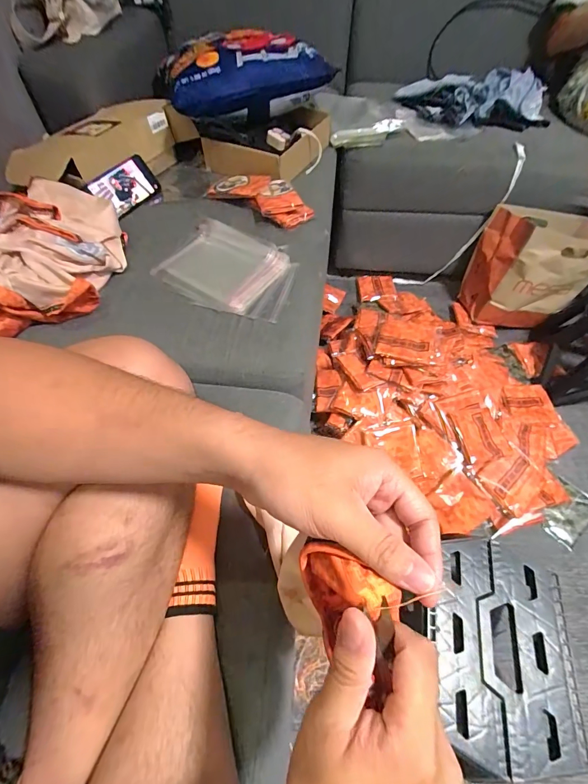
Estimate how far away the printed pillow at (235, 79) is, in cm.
81.1
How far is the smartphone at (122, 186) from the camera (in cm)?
75.5
